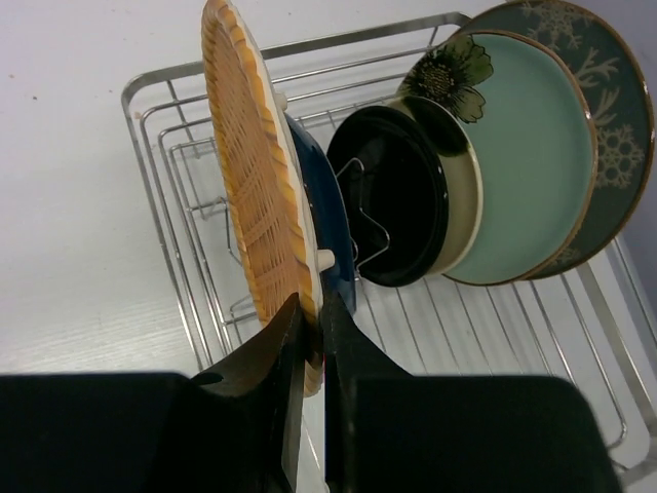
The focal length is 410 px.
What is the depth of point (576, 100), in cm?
24.9
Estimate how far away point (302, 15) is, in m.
0.461
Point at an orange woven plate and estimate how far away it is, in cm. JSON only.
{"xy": [244, 138], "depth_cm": 17.4}
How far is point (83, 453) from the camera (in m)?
0.031
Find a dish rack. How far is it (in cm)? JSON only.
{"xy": [552, 326], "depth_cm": 43.0}
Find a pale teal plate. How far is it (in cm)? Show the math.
Position in the image: (518, 100)
Edge pixels: (476, 33), (538, 270)
Span in pixels = √((538 - 476)² + (270 - 33)²) = 245 px
True span ≈ 18.0 cm
Depth = focal length × true span / span in pixels = 410 × 18.0 / 245 = 30.1 cm
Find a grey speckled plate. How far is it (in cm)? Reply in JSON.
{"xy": [603, 66], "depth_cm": 25.6}
